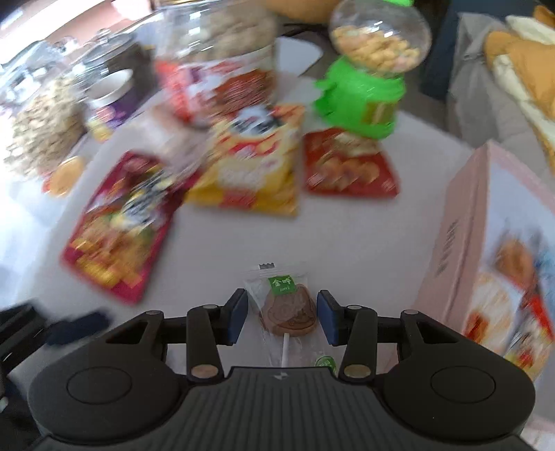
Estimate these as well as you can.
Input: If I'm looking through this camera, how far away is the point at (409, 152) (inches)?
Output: 8.9 inches
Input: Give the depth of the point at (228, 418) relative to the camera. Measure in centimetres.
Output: 4.0 centimetres
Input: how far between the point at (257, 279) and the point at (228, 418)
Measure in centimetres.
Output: 13.3 centimetres
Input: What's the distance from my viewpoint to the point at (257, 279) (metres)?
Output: 0.173 metres
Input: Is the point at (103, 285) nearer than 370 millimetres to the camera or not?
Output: yes
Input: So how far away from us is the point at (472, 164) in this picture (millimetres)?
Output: 179 millimetres
